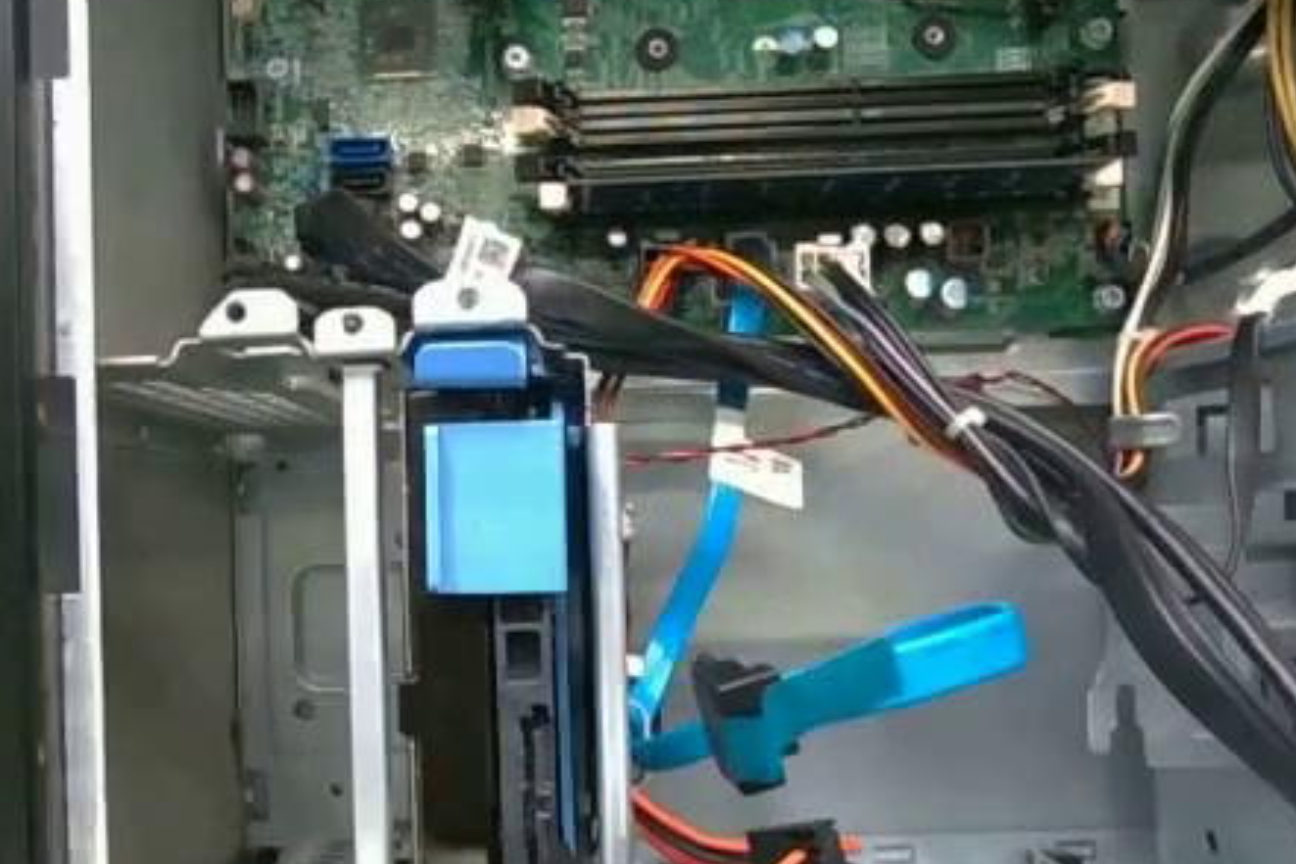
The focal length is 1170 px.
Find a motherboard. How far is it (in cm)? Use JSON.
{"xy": [589, 10], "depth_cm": 31.9}
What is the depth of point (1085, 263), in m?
0.31
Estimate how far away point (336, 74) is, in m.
0.32
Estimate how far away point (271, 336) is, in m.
0.18
